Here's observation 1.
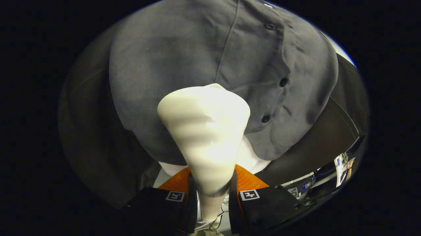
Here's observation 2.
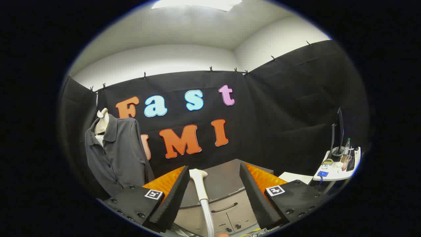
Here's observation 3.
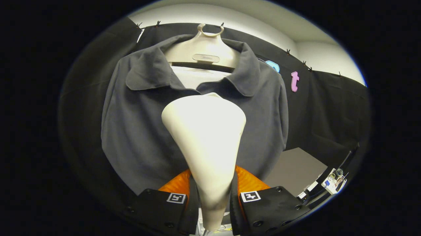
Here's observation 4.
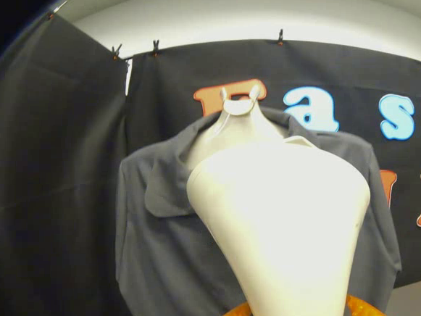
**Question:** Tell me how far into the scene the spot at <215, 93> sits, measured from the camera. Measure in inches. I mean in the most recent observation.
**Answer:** Its depth is about 36.7 inches.

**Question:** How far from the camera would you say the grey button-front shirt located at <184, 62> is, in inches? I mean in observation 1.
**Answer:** The depth is 4.9 inches.

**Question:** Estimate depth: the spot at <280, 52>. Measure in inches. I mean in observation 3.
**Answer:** 29.3 inches from the camera.

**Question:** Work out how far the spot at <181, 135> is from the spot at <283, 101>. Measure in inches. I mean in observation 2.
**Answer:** roughly 55.1 inches

